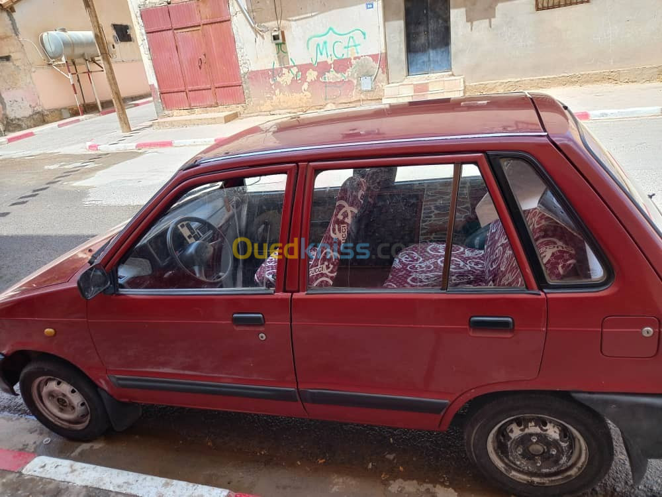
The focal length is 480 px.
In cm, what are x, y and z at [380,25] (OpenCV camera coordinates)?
(127, -572, 1242)

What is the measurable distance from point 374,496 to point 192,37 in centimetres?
1515

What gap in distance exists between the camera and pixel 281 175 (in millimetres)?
2223

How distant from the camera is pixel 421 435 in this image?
2672mm

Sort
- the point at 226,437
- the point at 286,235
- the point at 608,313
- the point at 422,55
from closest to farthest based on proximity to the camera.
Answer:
the point at 608,313 < the point at 286,235 < the point at 226,437 < the point at 422,55

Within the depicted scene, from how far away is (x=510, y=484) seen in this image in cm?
217

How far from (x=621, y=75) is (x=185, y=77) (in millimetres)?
12318

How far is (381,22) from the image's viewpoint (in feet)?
40.7

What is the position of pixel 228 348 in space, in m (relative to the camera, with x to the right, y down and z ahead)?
(-0.49, 0.48, 2.31)

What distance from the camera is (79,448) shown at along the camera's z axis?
2.87 meters

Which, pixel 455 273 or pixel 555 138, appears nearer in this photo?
pixel 555 138

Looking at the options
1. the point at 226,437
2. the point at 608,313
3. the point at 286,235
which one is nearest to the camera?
the point at 608,313

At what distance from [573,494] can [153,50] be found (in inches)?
654

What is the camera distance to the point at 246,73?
14445mm

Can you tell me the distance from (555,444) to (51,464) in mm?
2634

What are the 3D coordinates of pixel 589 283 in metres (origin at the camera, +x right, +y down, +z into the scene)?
(0.97, 0.13, 1.81)

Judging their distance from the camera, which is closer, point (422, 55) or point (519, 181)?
point (519, 181)

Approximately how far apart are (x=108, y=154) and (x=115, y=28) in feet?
51.0

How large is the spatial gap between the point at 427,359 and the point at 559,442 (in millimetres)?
661

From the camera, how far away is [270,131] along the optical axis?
2664 millimetres

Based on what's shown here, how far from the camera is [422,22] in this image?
41.0 feet

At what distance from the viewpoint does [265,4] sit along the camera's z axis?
13.3m
